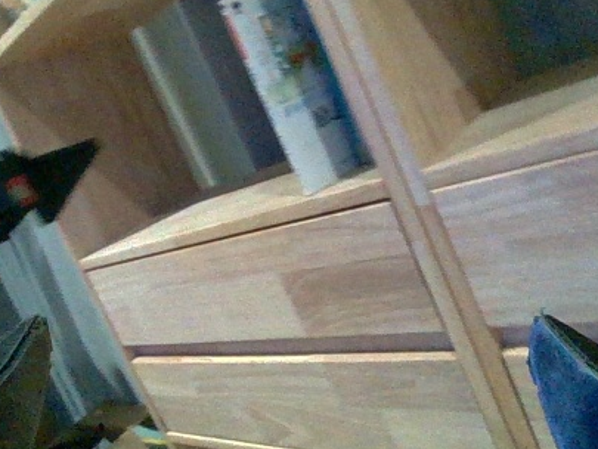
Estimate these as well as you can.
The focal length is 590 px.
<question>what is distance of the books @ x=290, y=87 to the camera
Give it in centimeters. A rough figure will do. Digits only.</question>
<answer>58</answer>
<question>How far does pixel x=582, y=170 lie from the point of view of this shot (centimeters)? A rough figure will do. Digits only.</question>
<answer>42</answer>
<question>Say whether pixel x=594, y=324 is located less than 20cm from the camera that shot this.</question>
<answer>no</answer>
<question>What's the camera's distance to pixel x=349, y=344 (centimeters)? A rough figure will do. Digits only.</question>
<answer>63</answer>
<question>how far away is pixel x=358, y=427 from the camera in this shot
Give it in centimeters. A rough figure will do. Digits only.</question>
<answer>66</answer>
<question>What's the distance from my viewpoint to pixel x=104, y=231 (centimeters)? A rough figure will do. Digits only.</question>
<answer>93</answer>
